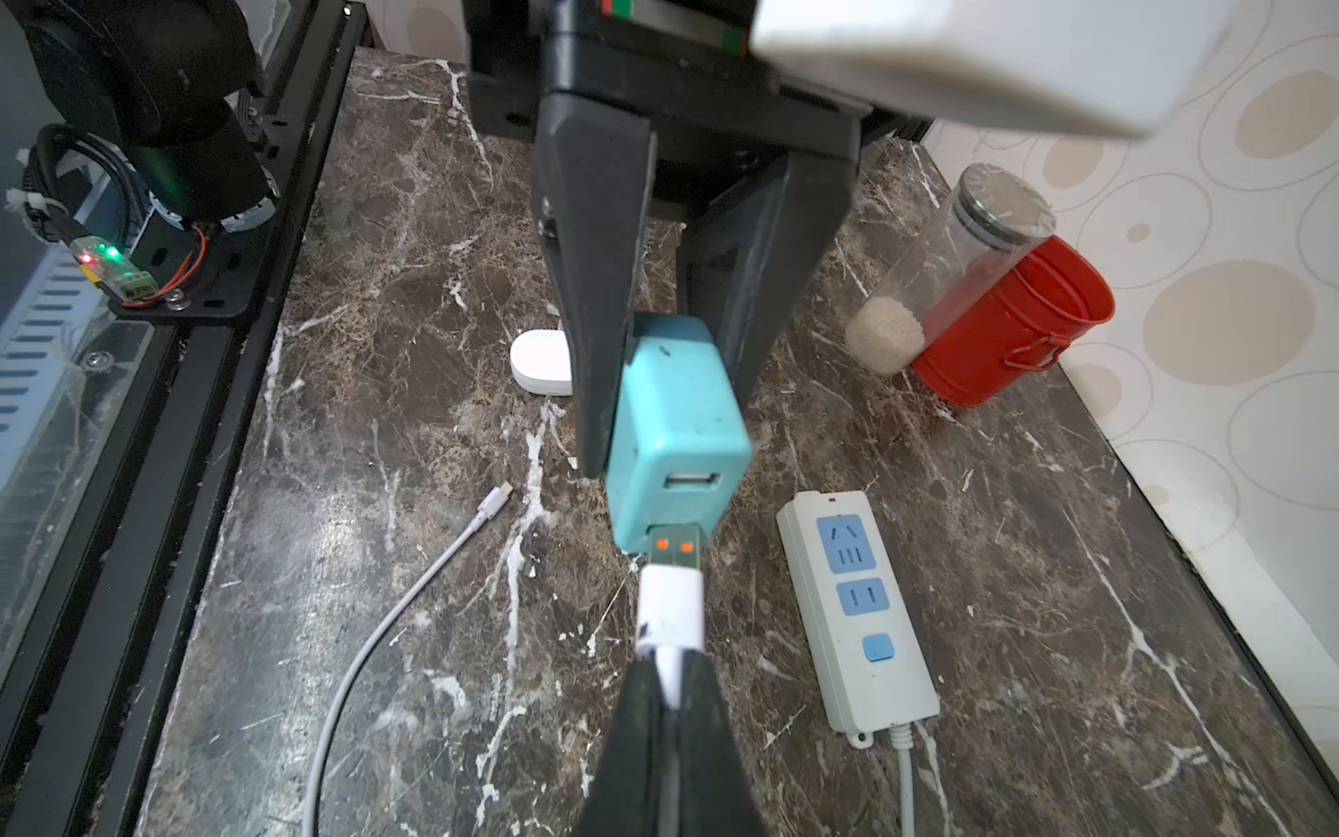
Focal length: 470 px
Consider two claims. First: the teal cube charger is farther from the lens than the white rectangular power strip. Second: the white rectangular power strip is farther from the lens than the teal cube charger. Which one is correct, the second claim or the first claim?
a. the first claim b. the second claim
Answer:
b.
If the teal cube charger and the white rectangular power strip were towed in a line straight toward the camera, would the white rectangular power strip be in front?
a. no b. yes
Answer:
a.
If a horizontal line swept up the image from its bottom edge, which would it touch first, the white rectangular power strip or the teal cube charger?
a. the teal cube charger b. the white rectangular power strip
Answer:
b.
